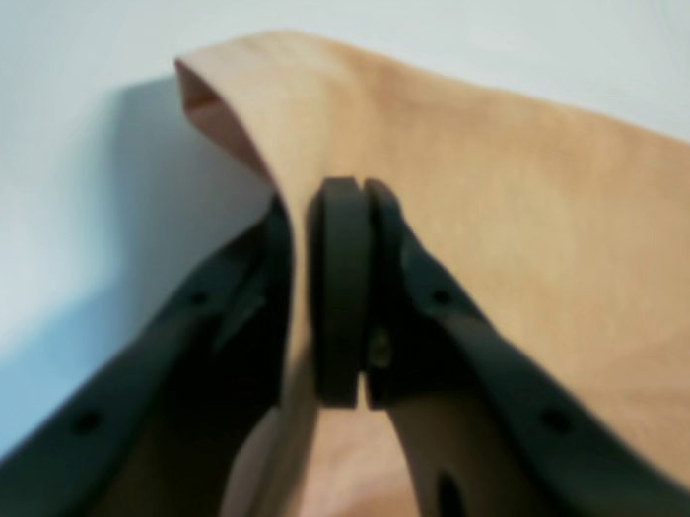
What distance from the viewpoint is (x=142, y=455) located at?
2.42 inches

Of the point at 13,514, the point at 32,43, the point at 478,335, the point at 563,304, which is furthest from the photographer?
the point at 563,304

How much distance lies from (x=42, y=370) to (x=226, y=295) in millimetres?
44

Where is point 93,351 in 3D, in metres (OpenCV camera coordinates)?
(-0.050, 0.018, 0.104)

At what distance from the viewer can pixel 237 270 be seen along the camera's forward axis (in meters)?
0.091

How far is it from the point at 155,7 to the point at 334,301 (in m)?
0.079

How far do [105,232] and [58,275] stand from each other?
0.040 feet

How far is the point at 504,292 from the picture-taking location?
0.140 m

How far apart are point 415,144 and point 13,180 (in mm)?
90

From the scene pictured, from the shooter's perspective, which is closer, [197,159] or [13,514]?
[13,514]

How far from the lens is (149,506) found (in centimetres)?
6.4

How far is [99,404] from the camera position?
0.209ft

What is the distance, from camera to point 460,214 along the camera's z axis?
0.453 feet

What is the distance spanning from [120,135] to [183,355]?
2.40 inches

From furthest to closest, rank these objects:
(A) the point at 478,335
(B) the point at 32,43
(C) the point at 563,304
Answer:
(C) the point at 563,304, (B) the point at 32,43, (A) the point at 478,335

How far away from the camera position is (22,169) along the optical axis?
10.4 centimetres

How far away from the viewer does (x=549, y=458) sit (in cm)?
5.8

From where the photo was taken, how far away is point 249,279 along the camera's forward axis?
0.091m

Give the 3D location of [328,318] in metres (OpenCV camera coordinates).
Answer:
(-0.003, 0.010, 0.093)

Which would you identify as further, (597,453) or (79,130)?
(79,130)

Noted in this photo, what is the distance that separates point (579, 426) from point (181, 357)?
5.0 cm

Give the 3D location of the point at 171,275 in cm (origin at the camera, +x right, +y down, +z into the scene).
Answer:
(-3.7, 0.3, 11.2)

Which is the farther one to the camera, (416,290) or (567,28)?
(567,28)
